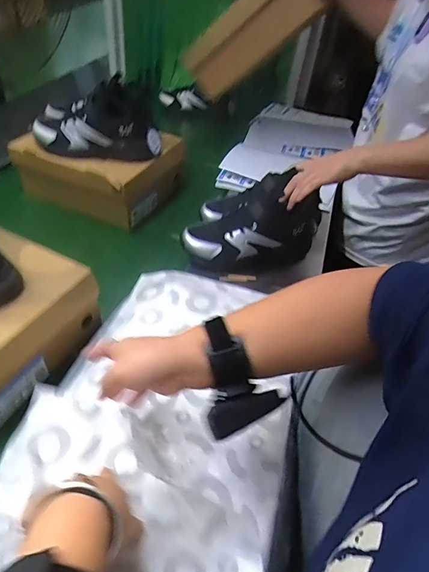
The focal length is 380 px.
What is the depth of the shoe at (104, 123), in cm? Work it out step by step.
Opposite edges: (31, 130), (159, 131)
Physical span parallel to the image plane: about 24.8 cm
Span in pixels = sqrt((159 - 31)^2 + (131 - 130)^2) = 128 px
Depth = focal length * physical span / span in pixels = 380 * 24.8 / 128 = 73.6 cm
